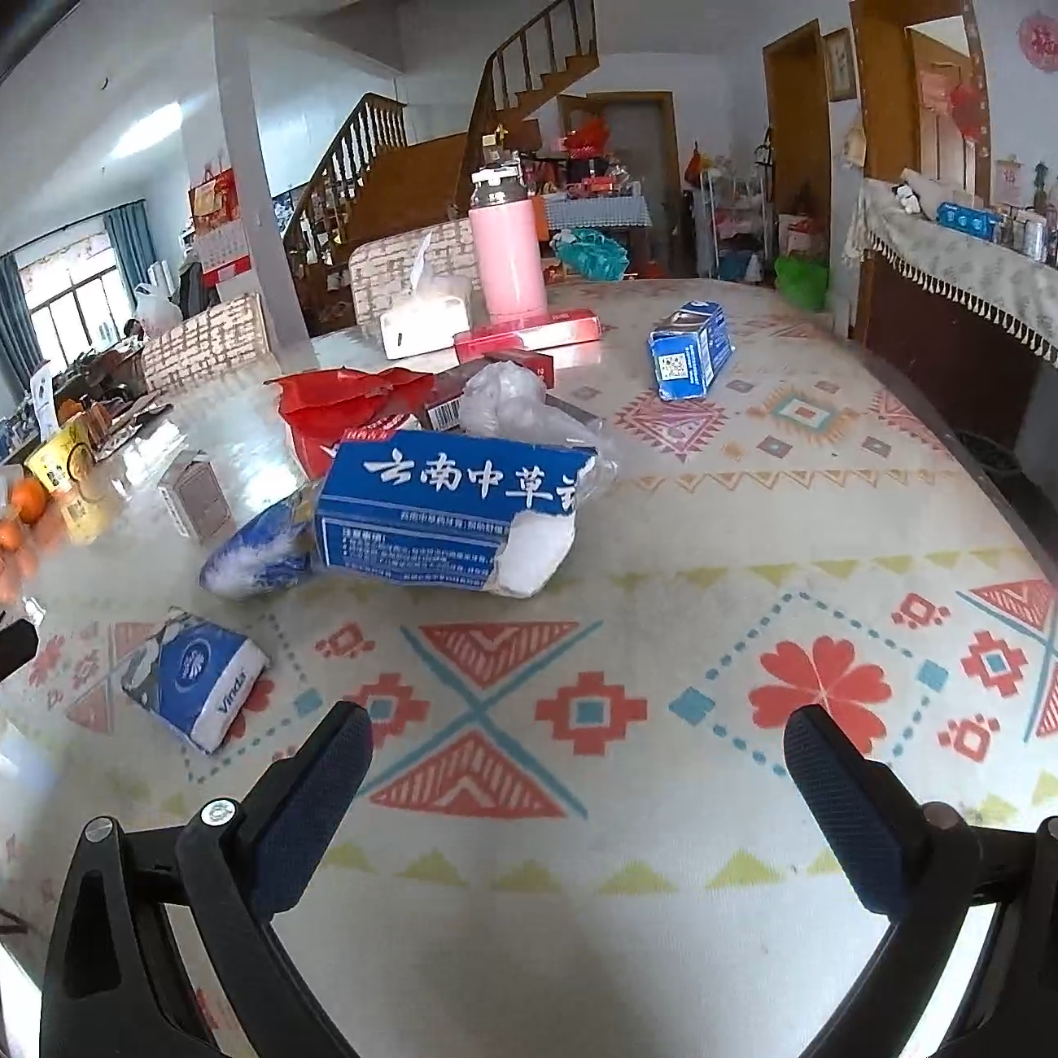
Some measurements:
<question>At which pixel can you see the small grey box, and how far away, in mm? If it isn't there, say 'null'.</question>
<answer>(197, 492), 267mm</answer>
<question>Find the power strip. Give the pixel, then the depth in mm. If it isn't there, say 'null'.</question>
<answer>null</answer>
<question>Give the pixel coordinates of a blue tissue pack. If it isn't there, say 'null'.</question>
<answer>(197, 675)</answer>
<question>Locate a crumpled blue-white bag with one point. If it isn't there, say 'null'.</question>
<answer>(259, 558)</answer>
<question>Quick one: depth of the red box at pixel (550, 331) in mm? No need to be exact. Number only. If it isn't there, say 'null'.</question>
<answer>430</answer>
